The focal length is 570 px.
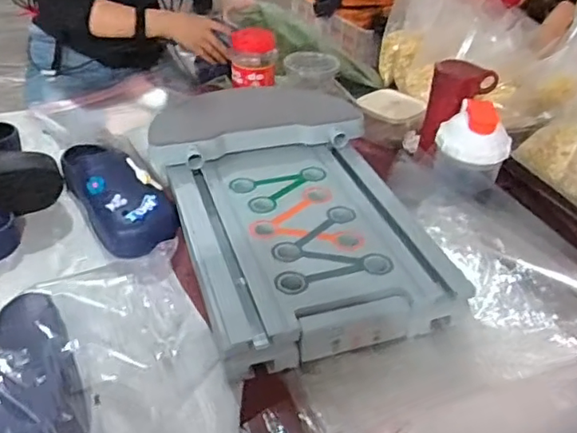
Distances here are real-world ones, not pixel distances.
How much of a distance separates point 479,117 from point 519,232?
17.0 cm

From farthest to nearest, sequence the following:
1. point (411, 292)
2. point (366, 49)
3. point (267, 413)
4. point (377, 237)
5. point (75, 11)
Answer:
point (366, 49) → point (75, 11) → point (377, 237) → point (411, 292) → point (267, 413)

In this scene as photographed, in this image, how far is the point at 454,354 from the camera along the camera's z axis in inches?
26.59

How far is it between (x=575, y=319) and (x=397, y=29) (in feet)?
2.781

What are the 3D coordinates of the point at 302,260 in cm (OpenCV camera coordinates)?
(1.7, 5.2, 69.0)

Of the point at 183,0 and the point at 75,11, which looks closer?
the point at 75,11

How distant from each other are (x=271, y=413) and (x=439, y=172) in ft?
1.406

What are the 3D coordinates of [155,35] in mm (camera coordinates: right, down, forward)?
(-326, -442, 1404)

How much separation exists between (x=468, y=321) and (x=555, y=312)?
98 millimetres

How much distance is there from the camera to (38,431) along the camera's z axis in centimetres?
45.1

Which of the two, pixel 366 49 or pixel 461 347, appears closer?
pixel 461 347

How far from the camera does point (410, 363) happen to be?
2.216 ft

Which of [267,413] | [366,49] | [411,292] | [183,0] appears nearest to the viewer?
[267,413]

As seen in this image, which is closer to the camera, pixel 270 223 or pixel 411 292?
pixel 411 292

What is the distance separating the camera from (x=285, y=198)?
2.666 feet

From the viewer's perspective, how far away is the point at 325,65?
4.065 ft

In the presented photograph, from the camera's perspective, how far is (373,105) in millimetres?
1114

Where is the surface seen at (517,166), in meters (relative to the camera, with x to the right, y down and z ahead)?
(0.403, -0.088, 1.007)

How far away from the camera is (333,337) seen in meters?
0.636

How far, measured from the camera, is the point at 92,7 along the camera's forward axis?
1251 mm

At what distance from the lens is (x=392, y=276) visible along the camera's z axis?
0.678 metres

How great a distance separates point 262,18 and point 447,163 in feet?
2.745

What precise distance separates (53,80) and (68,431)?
1092 millimetres
